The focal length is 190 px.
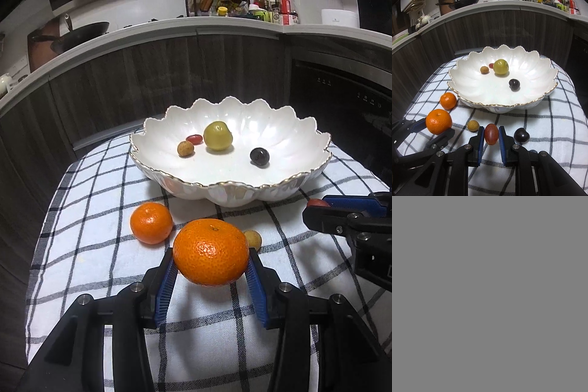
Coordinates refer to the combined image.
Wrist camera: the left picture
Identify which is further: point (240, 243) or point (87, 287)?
point (87, 287)

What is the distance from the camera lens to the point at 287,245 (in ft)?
0.540

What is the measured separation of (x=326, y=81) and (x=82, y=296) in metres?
0.782

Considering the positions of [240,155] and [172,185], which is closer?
[172,185]

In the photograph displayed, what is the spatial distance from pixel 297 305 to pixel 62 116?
85.2 centimetres

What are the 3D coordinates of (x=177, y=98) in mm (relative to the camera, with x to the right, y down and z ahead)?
(-78, -384, 654)

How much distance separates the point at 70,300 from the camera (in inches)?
5.52

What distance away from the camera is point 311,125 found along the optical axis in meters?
0.237

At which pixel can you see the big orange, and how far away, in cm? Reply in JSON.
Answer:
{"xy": [210, 252], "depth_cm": 9.1}

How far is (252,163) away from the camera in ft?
0.865

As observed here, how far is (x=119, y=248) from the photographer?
0.189 m

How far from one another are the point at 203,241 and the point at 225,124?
233 mm

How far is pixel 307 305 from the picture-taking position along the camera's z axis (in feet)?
0.181

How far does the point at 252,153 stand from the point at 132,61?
592 millimetres

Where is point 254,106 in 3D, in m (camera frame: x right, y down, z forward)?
(0.114, -0.182, 0.327)

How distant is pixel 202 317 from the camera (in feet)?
0.415

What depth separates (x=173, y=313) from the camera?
0.433 ft

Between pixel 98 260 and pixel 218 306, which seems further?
pixel 98 260
